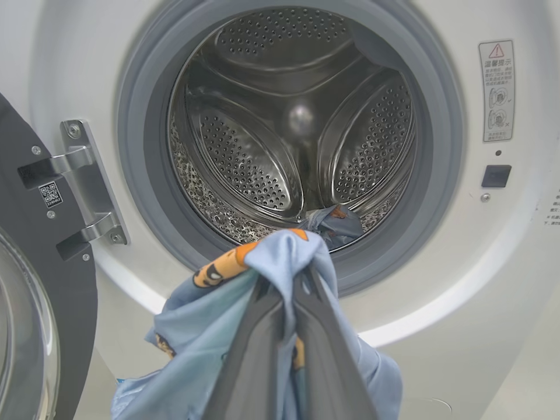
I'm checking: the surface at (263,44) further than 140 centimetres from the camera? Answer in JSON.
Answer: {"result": false}
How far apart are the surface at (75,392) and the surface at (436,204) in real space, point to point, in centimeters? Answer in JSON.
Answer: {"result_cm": 42}
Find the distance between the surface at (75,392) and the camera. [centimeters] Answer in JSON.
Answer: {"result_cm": 28}
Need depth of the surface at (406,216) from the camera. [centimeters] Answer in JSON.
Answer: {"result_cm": 31}
